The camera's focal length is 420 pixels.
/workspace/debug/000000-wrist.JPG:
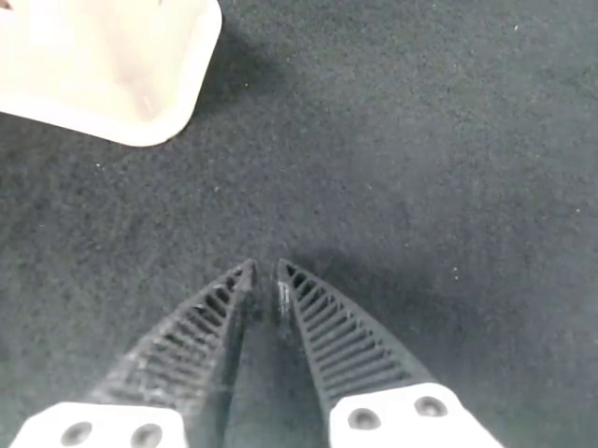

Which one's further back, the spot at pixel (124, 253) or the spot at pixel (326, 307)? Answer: The more distant is the spot at pixel (124, 253).
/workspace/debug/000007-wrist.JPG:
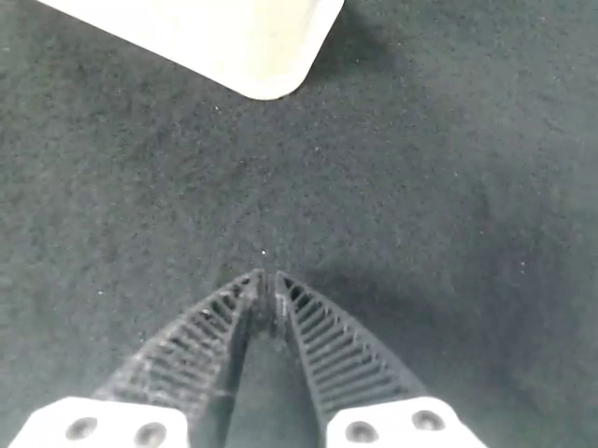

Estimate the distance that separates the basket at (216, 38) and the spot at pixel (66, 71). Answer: Just about 2.1 inches.
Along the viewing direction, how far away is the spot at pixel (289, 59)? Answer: Roughly 6.2 inches from the viewpoint.
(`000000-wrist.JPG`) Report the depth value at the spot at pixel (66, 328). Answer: Depth: 5.0 inches.
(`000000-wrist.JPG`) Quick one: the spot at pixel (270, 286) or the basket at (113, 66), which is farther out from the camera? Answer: Probably the spot at pixel (270, 286).
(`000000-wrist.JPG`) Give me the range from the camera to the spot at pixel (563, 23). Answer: It's 6.7 inches away.
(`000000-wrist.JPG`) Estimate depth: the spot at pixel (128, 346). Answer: The depth is 5.0 inches.
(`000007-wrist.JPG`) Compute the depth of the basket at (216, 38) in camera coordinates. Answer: Roughly 6.1 inches from the viewpoint.
